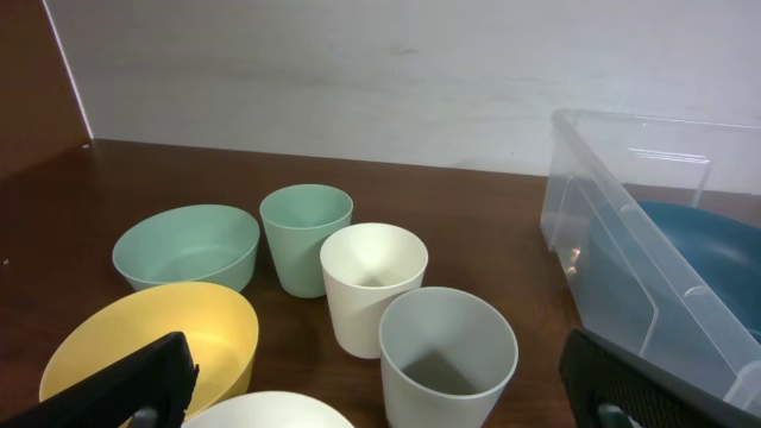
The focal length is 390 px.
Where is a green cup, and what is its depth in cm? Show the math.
Position in the image: (304, 212)
Edges: (280, 283), (316, 184)
Size in pixels = √((316 − 280)² + (283 − 184)²) = 105 px
True size ≈ 9.6 cm
Distance from the camera = focal length × true size / size in pixels = 390 × 9.6 / 105 = 35.7 cm
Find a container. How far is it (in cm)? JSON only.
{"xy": [680, 164], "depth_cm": 43.5}
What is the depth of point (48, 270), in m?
0.37
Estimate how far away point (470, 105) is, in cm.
57.0
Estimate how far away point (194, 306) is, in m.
0.29
